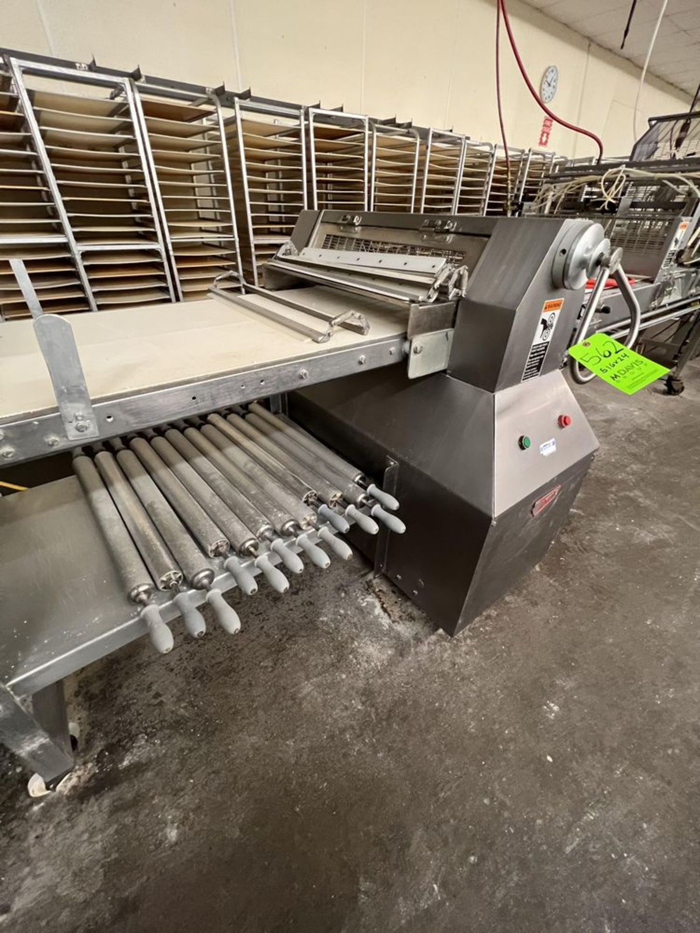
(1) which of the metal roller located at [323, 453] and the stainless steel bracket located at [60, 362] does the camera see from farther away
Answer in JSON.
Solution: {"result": "metal roller"}
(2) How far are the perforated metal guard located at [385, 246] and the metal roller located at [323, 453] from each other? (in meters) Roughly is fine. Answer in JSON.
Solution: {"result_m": 0.7}
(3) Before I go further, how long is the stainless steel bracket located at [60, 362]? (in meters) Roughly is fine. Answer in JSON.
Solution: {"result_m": 0.3}
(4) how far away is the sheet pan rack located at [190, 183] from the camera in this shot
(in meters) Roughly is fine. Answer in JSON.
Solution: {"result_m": 2.0}
